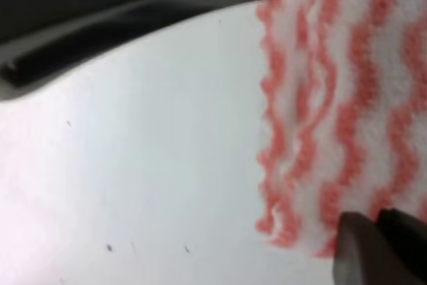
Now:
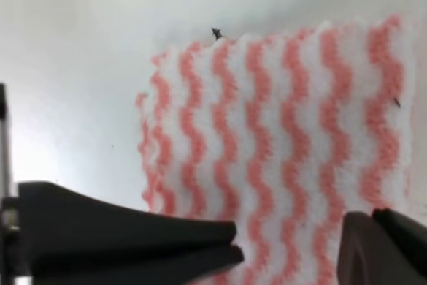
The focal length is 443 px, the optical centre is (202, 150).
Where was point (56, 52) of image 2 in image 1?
out of view
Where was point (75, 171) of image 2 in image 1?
[153, 54]
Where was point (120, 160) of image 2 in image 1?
[220, 40]
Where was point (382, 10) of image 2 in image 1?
out of view
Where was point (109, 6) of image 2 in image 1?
out of view
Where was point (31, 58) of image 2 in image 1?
out of view
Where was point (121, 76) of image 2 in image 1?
out of view
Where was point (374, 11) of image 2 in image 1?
out of view
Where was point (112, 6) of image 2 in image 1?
out of view
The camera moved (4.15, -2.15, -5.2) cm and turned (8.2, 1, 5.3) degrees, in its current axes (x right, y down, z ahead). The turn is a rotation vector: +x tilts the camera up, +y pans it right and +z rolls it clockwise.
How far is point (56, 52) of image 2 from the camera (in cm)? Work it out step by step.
In image 1: out of view, so can't triangulate
Estimated depth: about 22.8 cm
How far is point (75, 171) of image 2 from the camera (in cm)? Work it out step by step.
In image 1: (153, 54)
Lens distortion: small
With the camera's turn undone = (153, 54) rotated by (-8.2, -1, -5.3) degrees = (141, 124)
Parallax in x = 141 - 75 = 66 px
Pixels from centre = 141 - 202 = -61 px
Depth = (focal length * move right - pixels from centre * move ahead) / parallax = (443 * 4.15 - (-61) * (-5.2)) / 66 = (1838.45 - 317.2) / 66 = 1521.25 / 66 = 23.0 cm
